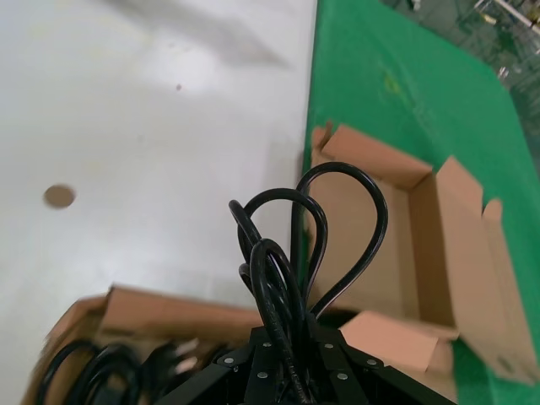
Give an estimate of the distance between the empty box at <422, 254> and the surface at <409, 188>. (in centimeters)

~11.4 cm

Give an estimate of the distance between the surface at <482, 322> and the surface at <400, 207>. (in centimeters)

~19.5 cm

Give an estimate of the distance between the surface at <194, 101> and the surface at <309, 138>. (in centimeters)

~17.1 cm

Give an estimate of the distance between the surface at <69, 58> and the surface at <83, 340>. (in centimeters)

~32.8 cm

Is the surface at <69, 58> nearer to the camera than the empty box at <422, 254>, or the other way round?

The surface at <69, 58> is the nearer one.

